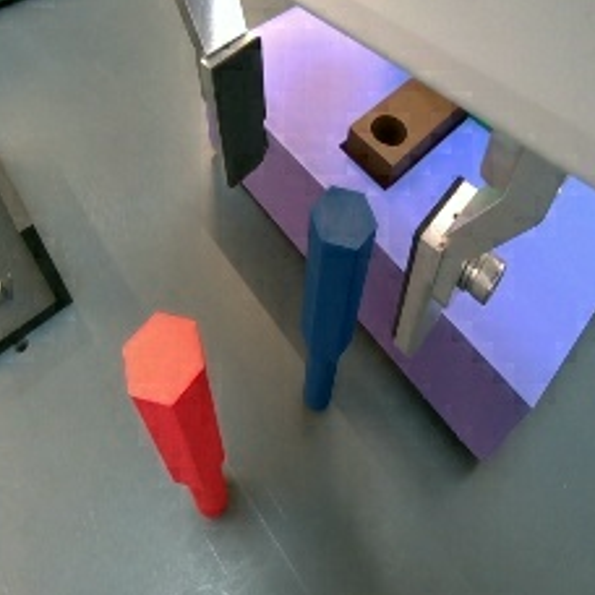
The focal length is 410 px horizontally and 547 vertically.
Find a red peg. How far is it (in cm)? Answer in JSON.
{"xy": [165, 361], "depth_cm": 10.8}
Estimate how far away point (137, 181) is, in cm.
27.7
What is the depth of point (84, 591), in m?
0.173
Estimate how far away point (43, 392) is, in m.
0.210
